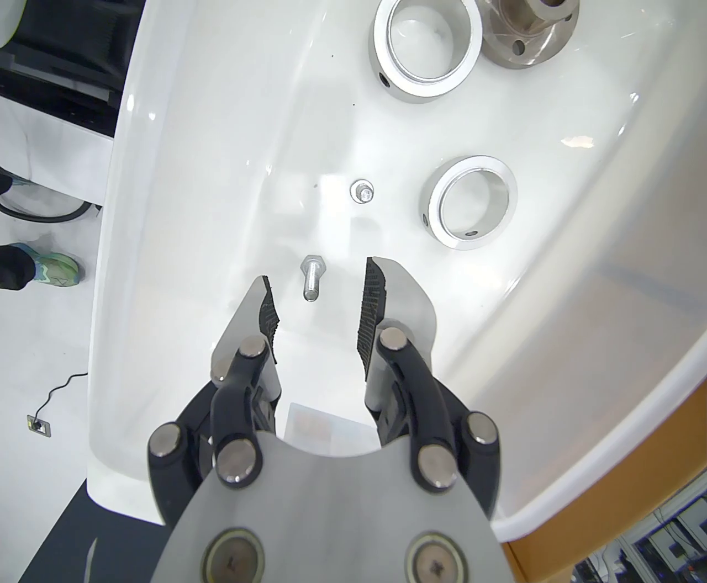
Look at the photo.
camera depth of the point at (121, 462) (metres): 0.09
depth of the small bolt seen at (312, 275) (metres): 0.15
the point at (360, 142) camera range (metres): 0.14
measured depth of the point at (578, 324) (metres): 0.16
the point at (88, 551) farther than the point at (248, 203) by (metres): 0.42
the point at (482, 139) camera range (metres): 0.14
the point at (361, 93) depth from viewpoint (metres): 0.13
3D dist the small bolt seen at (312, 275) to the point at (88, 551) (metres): 0.98
